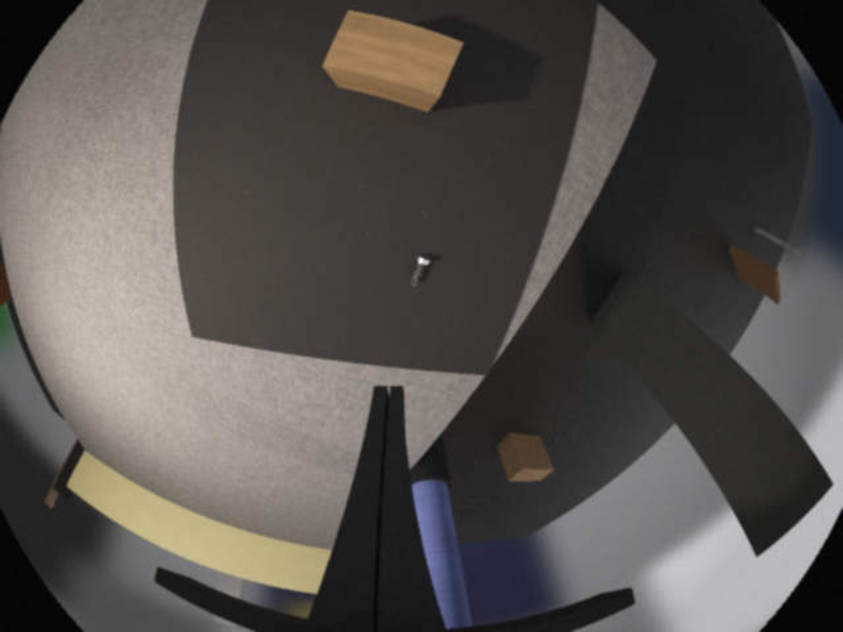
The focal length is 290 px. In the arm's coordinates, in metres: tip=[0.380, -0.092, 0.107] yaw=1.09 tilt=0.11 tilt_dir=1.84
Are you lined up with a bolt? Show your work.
Bolt: pixel (419, 269)
Spot straight below the gripper: (388, 252)
Offset right in the image ≈ 0.028 m
Offset up in the image ≈ -0.014 m
Image right, in the arm's axes = (cos(yaw), sin(yaw)) = (cos(1.09), sin(1.09)) = (0.462, 0.887)
Image up, in the arm's axes = (-sin(yaw), cos(yaw)) = (-0.887, 0.462)
Move = offset right × image right + offset up × image up = 0.028 × (0.462, 0.887) + (-0.014) × (-0.887, 0.462) = (0.025, 0.018) m
New position = tip + move = (0.380, -0.092) + (0.025, 0.018) = (0.405, -0.074) m
Length of the move = √(0.025² + 0.018²) = 0.031 m
Lined up (within 0.02 m)? 0.031 ≥ 0.02, so no
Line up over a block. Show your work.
Block: pixel (391, 59)
Spot straight below the gripper: (388, 252)
Offset right in the image ≈ 0.005 m
Offset up in the image ≈ 0.151 m
Image right, in the arm's axes = (cos(yaw), sin(yaw)) = (cos(1.09), sin(1.09)) = (0.462, 0.887)
Image up, in the arm's axes = (-sin(yaw), cos(yaw)) = (-0.887, 0.462)
Move = offset right × image right + offset up × image up = 0.005 × (0.462, 0.887) + 0.151 × (-0.887, 0.462) = (-0.132, 0.074) m
New position = tip + move = (0.380, -0.092) + (-0.132, 0.074) = (0.248, -0.018) m
Length of the move = √((-0.132)² + 0.074²) = 0.151 m
Lined up already (within 0.02 m)? 0.151 ≥ 0.02, so no
